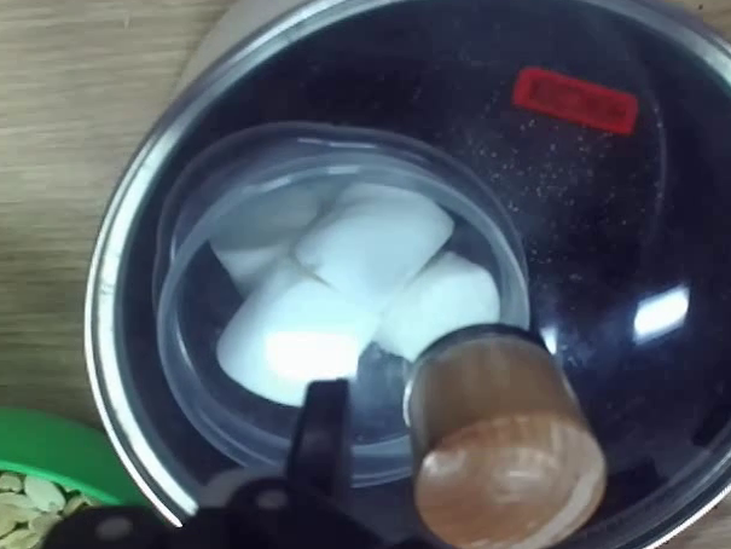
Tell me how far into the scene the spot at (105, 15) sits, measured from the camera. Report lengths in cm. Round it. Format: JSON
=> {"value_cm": 25}
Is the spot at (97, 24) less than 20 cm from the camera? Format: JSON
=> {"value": false}
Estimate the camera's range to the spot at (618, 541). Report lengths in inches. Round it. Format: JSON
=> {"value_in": 9}
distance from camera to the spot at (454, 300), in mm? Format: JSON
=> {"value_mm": 211}
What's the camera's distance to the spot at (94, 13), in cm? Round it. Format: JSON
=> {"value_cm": 25}
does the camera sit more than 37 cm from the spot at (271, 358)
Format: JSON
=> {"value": false}
